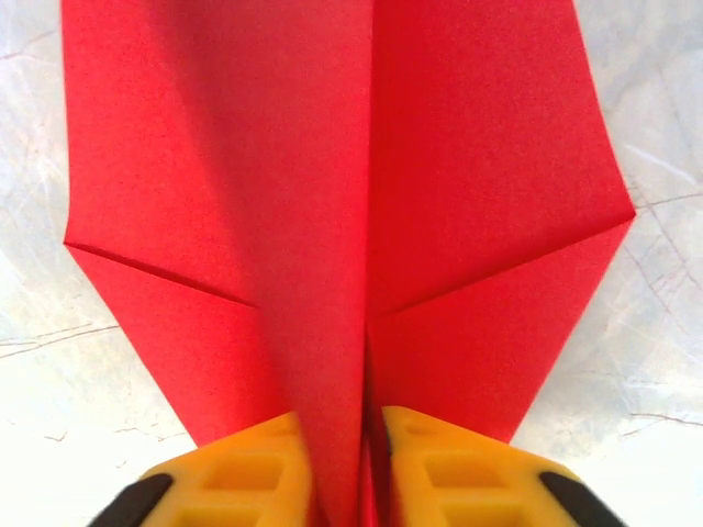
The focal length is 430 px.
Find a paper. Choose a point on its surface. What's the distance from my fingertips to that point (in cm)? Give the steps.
Where the fingertips would meet: pixel (353, 427), depth: about 9.3 cm
Paper: pixel (311, 178), depth: about 7.9 cm
Ahead = object depth - fingertip depth = 7.9 - 9.3 = -1.4 cm
Right of the fingertips: about -0.8 cm
Down from the fingertips: about -5.1 cm
Distance = sqrt(ahead^2 + right^2 + down^2) = sqrt((-1.4)^2 + (-0.8)^2 + (-5.1)^2) = 5.3 cm
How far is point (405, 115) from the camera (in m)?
0.074
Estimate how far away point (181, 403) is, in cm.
9.3
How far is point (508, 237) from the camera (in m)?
0.077
